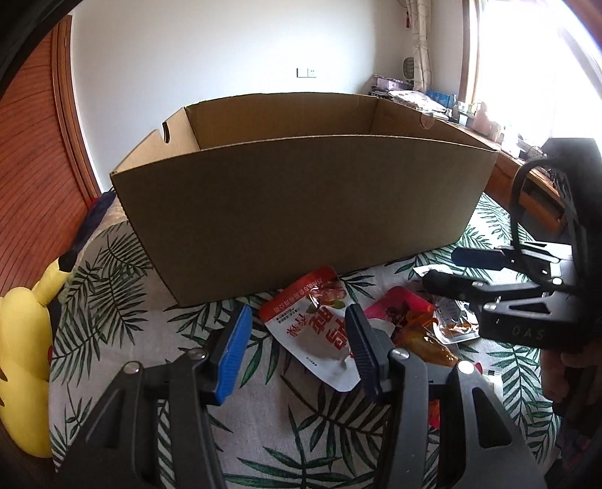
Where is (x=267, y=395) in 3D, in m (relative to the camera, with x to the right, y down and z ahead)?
(-0.020, 0.093, 0.125)

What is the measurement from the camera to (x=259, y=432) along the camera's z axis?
0.106 m

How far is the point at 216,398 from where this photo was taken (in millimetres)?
58

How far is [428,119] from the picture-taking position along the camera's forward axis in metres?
0.222

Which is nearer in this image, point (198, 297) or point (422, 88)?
point (198, 297)

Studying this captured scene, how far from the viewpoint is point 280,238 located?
0.145 meters

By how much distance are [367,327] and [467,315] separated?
0.430 feet

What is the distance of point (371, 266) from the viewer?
0.203 m

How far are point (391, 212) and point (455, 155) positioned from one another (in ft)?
0.229

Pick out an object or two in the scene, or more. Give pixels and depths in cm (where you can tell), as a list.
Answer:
- big open cardboard box [294, 211]: 13.3 cm
- yellow plush toy [23, 357]
- pink-red packet [403, 312]: 16.1 cm
- wooden slatted door [34, 151]
- leaf-print cloth [113, 301]: 16.6 cm

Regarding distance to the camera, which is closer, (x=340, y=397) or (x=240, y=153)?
(x=240, y=153)

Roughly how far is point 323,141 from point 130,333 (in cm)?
20.2

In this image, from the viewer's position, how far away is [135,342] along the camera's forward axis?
5.60 inches

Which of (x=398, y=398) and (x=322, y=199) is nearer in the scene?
(x=398, y=398)

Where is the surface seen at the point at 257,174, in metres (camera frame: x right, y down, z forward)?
(-0.020, -0.037, 0.109)

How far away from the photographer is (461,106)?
3.708ft

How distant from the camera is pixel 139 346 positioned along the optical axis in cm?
14.0
